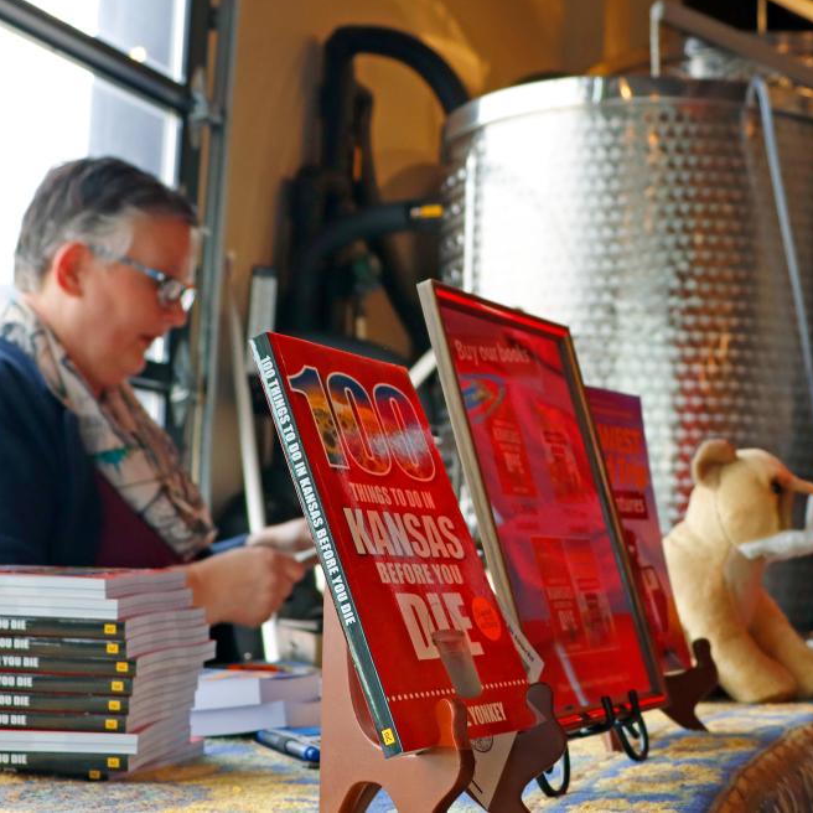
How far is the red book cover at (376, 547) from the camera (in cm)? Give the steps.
Edge pixels: (304, 339), (438, 747)
Real span across the line of sight ~ 28.7 cm
Span in pixels = sqrt((438 - 304)**2 + (747 - 339)**2) = 429 px
Focal length ~ 1430 px
Distance = focal length * real span / span in pixels = 1430 * 28.7 / 429 = 95.7 cm
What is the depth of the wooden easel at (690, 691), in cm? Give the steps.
Edge pixels: (703, 639), (680, 727)
Real span across the line of sight ~ 9.2 cm
Span in pixels = sqrt((703 - 680)**2 + (727 - 639)**2) = 91 px
Distance = focal length * real span / span in pixels = 1430 * 9.2 / 91 = 144.6 cm
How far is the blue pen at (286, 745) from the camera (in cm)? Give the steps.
Edge pixels: (254, 733), (320, 759)
Real span across the line of sight ~ 6.4 cm
Span in pixels = sqrt((320 - 254)**2 + (759 - 733)**2) = 71 px
Distance = focal length * real span / span in pixels = 1430 * 6.4 / 71 = 128.9 cm
